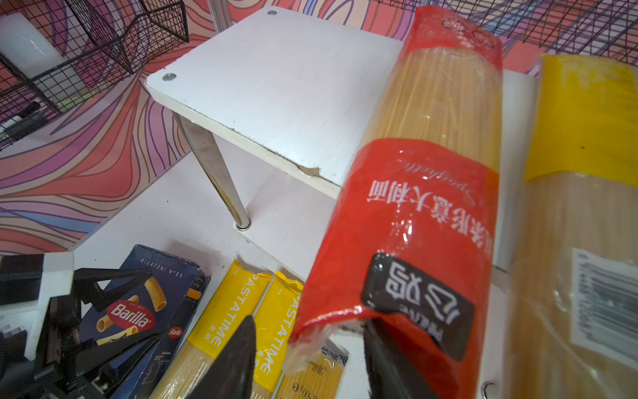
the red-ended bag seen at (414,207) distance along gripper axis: 2 cm.
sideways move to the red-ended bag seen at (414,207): Right 5 cm.
